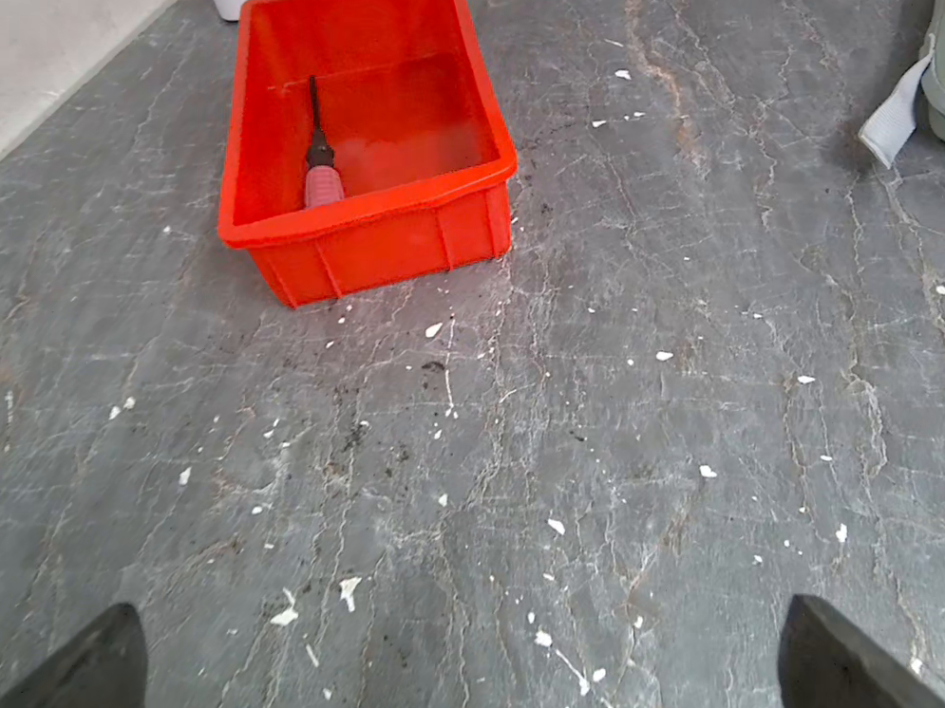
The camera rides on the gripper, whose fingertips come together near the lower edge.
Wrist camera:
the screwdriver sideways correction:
8 cm left
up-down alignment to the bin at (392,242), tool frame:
3 cm down
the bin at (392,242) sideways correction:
3 cm left
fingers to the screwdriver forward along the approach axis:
31 cm
